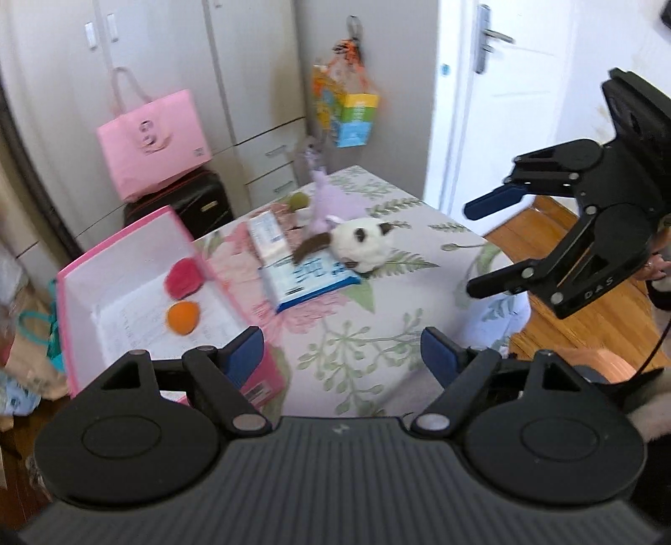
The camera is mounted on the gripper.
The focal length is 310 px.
I need to know: is the surface at <216, 104> over 50 centimeters from the camera?
yes
distance camera the surface at <197, 148>
Report lengths in centimeters. Tell me briefly.
Somewhere near 85.7 centimeters.
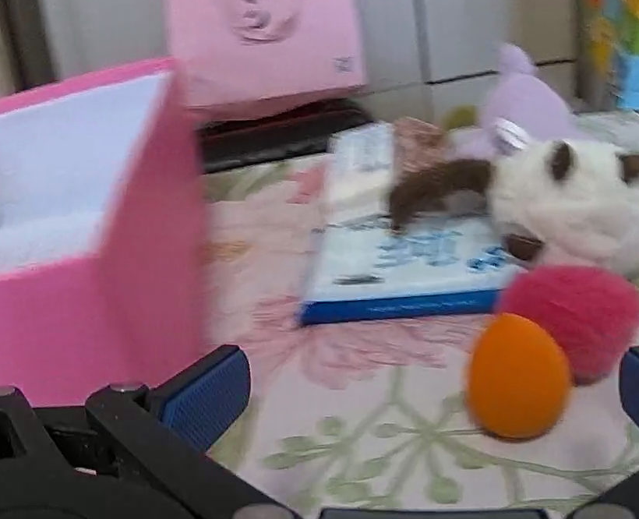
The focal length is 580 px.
I need to know: is the surface at <195, 17> over 200 centimeters from the camera?
no
distance camera the surface at <271, 510>
Report lengths in centimeters. Tell me briefly.
Somewhere near 6.9 centimeters.
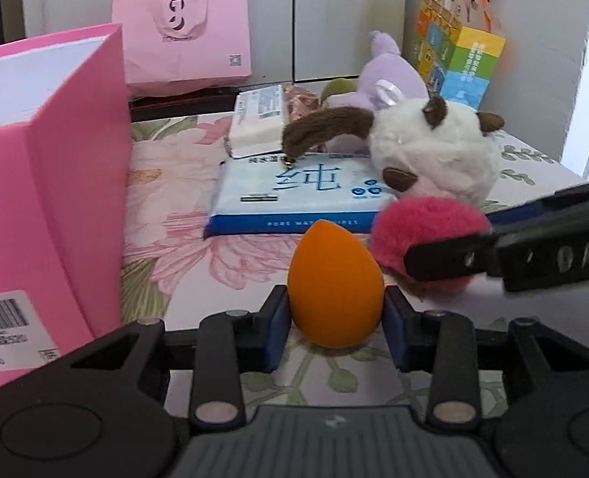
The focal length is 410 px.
I need to know: is the surface at <398, 412> over 10 centimeters from the camera?
no
distance camera the surface at <326, 134>
Report lengths in centimeters. Tell me briefly.
Somewhere near 25.3 centimeters.
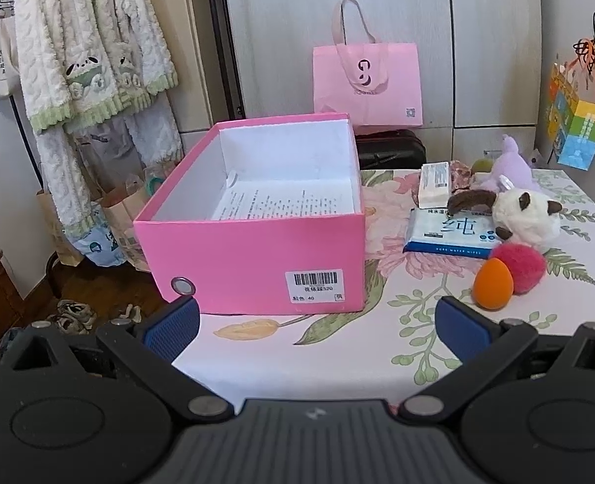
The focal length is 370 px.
I need to know: is the surface at <335, 155> over 80 centimeters from the camera?
no
distance camera the surface at <453, 6>
Report lengths in centimeters. Tell me briefly.
Somewhere near 90.5 centimeters.
